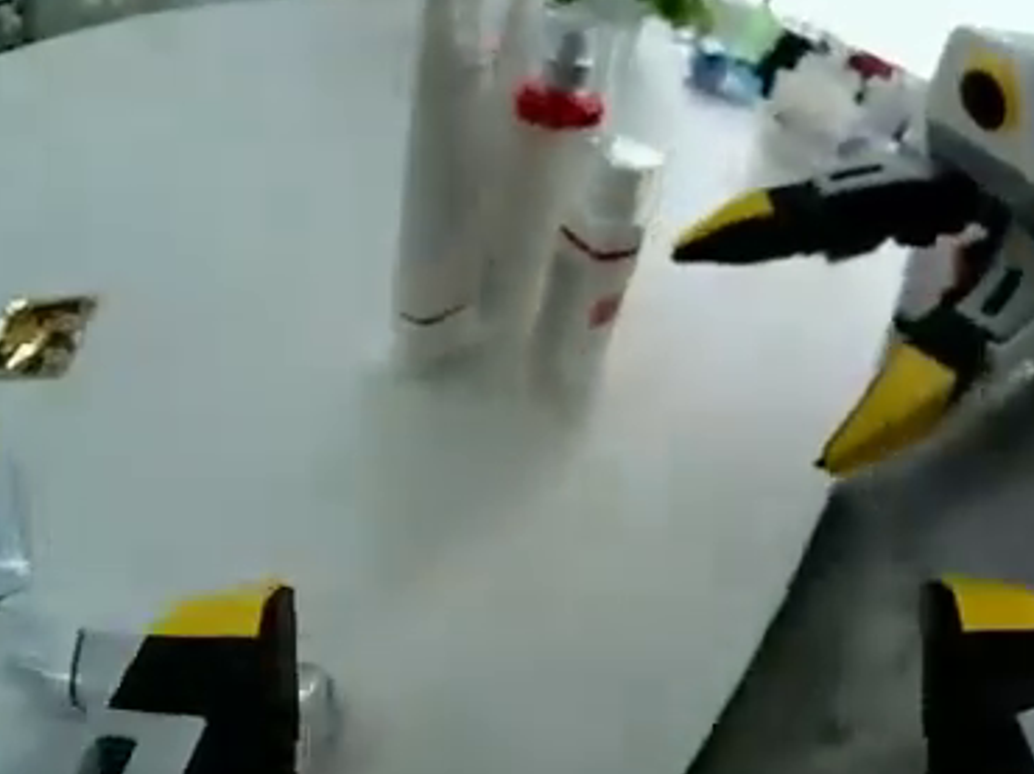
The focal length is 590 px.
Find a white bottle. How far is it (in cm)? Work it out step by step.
Pixel: (599, 238)
Endpoints: (553, 252), (631, 276)
Apparent size = sqrt((631 - 553)^2 + (276 - 252)^2) = 82 px
Real size: about 3.4 cm
Depth = focal length * real size / apparent size = 590 * 3.4 / 82 = 24.5 cm
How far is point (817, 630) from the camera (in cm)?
21.7
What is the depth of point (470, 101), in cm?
19.7
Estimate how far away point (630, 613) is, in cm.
20.7
